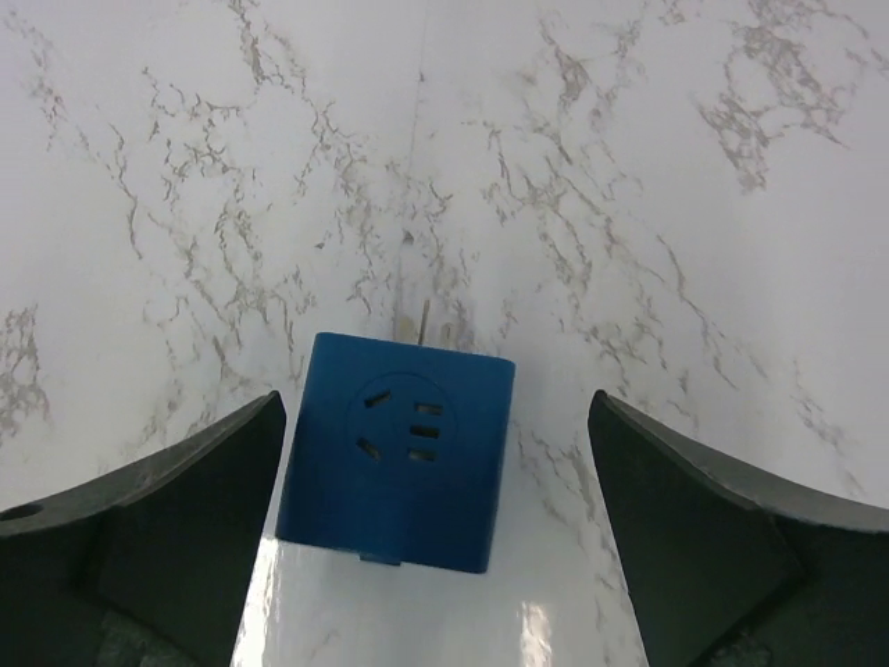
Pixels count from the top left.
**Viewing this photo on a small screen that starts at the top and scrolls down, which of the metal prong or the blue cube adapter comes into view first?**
the metal prong

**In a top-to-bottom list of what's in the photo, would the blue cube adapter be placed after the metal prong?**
yes

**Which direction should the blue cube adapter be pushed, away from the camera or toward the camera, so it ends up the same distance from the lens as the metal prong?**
away from the camera

